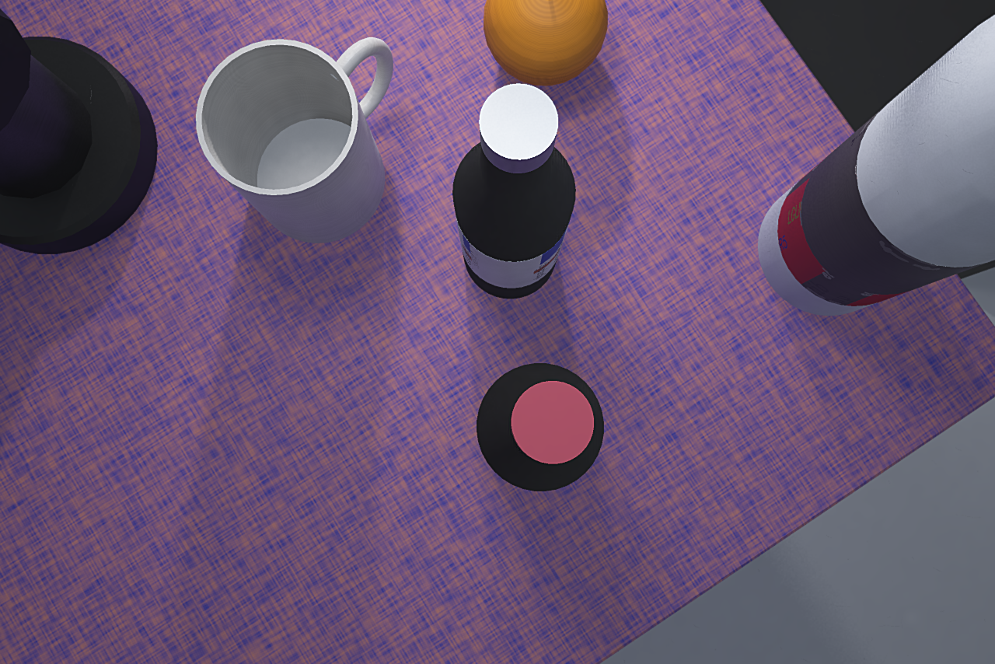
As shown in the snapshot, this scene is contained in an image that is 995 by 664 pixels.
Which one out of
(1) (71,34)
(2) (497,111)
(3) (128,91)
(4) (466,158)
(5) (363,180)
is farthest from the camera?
(1) (71,34)

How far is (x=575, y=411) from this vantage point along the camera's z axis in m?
0.315

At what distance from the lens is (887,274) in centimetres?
43.4

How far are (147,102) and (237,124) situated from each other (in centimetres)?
10.5

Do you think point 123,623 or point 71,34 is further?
point 71,34

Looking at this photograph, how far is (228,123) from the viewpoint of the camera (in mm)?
495

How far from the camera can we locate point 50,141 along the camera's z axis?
491 mm

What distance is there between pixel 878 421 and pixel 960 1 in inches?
23.15

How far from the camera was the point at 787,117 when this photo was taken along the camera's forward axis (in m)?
0.570

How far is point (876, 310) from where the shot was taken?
553 mm

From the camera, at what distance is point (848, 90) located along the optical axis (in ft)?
3.828

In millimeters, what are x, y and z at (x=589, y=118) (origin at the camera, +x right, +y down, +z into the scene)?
(60, -140, 570)

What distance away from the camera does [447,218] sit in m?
0.561

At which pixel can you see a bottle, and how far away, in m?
(514,194), 0.372 m

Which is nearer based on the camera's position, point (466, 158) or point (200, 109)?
point (466, 158)

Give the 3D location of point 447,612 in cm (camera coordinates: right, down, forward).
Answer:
(-3.1, 17.1, 53.0)

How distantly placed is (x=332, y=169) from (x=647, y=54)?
0.244 meters

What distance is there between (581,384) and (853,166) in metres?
0.165
